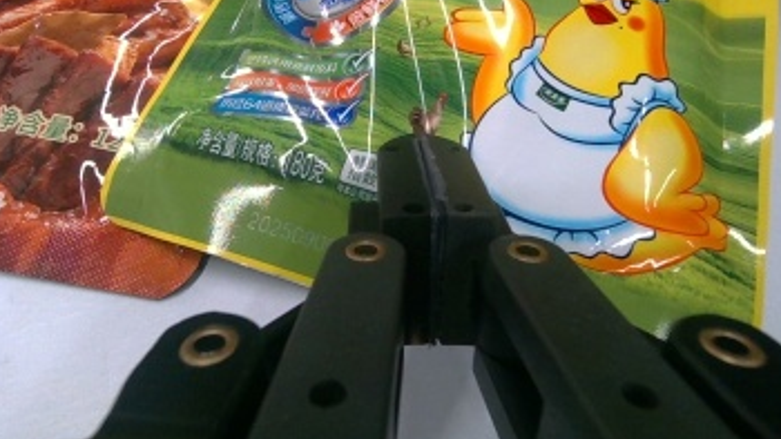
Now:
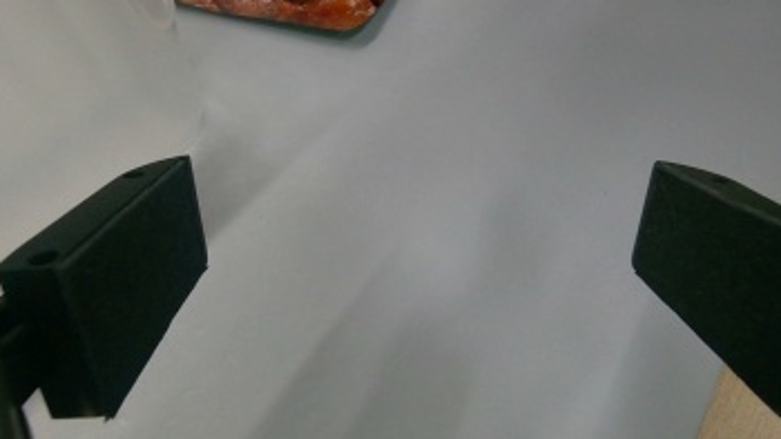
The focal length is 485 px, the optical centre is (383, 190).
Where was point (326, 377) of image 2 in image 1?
out of view
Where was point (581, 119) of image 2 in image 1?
hidden
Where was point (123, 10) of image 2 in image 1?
out of view
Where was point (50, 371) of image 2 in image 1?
on the gripper
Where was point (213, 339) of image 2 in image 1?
out of view
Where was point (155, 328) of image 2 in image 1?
on the gripper
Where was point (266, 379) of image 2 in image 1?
out of view
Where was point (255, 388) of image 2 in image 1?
out of view
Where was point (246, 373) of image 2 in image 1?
out of view
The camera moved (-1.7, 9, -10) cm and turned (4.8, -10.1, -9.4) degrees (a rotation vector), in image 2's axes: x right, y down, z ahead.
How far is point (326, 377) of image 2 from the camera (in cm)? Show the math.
Match in image 1: out of view, so can't triangulate
Estimated depth ≈ 13.3 cm
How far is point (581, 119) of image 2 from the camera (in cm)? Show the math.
Match in image 1: hidden, so can't triangulate
Estimated depth ≈ 18.4 cm
